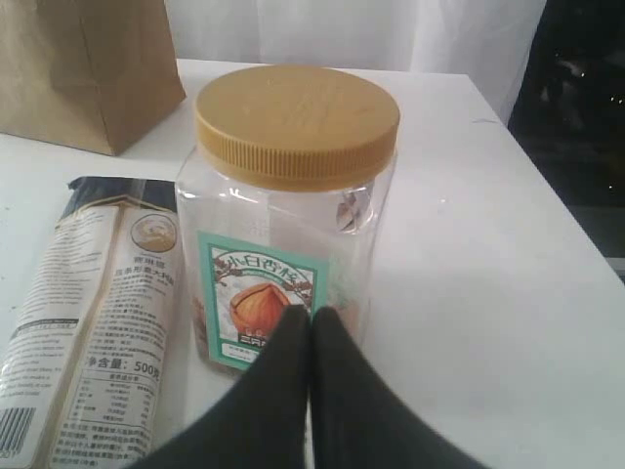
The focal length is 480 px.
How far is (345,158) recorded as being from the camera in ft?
0.570

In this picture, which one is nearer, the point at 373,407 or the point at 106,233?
the point at 373,407

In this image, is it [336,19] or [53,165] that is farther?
[336,19]

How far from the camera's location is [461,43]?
747 millimetres

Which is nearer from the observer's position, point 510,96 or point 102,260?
point 102,260

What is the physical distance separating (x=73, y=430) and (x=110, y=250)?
126mm

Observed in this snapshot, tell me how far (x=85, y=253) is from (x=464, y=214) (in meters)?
0.305

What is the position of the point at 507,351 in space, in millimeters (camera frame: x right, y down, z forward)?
(124, 87, 307)

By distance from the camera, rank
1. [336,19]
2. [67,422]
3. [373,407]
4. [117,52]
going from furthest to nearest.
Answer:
[336,19] → [117,52] → [67,422] → [373,407]

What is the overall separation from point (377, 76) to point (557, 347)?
489 millimetres

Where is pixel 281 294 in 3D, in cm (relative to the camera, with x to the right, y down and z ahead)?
(-1.3, 3.7, 21.9)

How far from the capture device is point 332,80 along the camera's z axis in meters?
0.220

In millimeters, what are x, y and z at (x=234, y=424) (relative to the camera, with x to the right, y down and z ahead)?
(-11, 30, 68)

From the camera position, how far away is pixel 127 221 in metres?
0.346

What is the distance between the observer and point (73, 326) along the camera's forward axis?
266mm

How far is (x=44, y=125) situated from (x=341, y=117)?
0.382 m

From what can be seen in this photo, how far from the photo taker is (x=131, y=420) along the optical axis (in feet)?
0.771

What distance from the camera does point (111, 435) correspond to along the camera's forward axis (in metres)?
0.226

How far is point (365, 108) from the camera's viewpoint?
0.198 meters

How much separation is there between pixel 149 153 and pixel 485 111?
16.04 inches

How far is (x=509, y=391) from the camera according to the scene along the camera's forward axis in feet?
0.932

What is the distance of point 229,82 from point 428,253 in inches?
9.05

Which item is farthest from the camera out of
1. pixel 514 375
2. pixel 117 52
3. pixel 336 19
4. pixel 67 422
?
pixel 336 19
